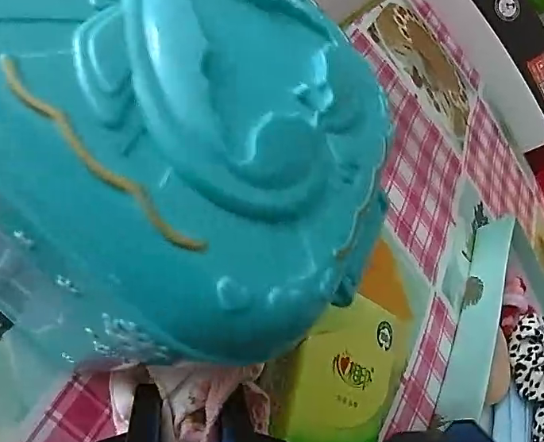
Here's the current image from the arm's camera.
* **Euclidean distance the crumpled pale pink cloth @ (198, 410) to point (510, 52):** 20.9 inches.
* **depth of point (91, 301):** 2.6 inches.
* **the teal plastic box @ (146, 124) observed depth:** 2.3 inches.
